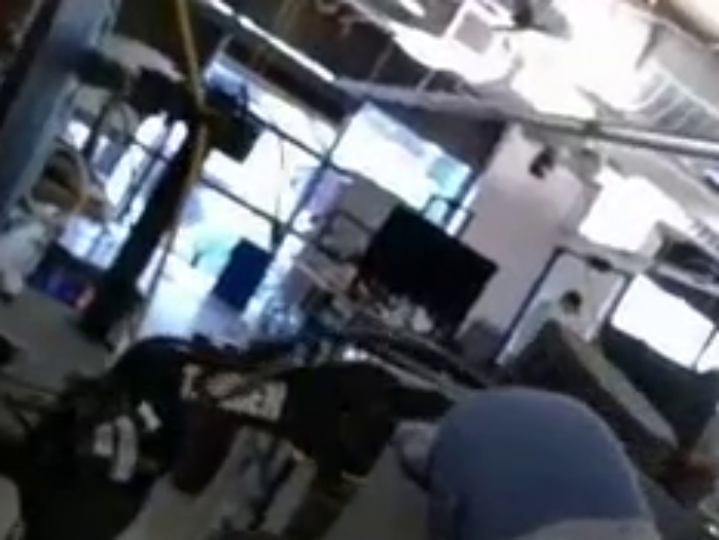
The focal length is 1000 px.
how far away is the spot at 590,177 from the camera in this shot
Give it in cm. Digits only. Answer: 466
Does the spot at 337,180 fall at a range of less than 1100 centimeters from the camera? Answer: yes
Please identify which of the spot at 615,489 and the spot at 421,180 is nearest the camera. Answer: spot at 615,489
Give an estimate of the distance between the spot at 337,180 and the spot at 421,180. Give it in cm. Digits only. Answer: 40
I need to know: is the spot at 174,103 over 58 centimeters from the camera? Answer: yes
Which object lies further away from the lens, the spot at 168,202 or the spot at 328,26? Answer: spot at 328,26
